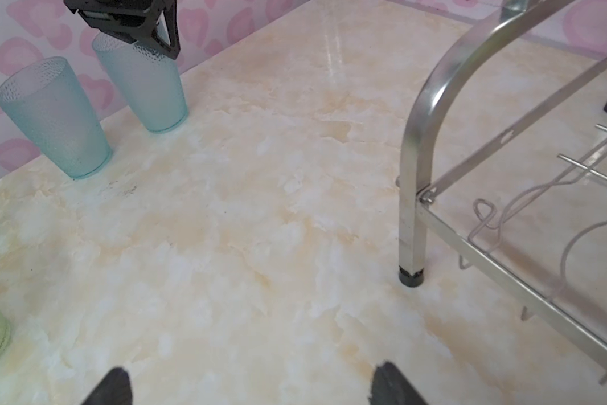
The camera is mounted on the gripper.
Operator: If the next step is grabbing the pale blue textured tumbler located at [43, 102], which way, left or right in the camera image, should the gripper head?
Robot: left
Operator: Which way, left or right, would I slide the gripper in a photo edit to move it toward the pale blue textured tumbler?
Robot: left
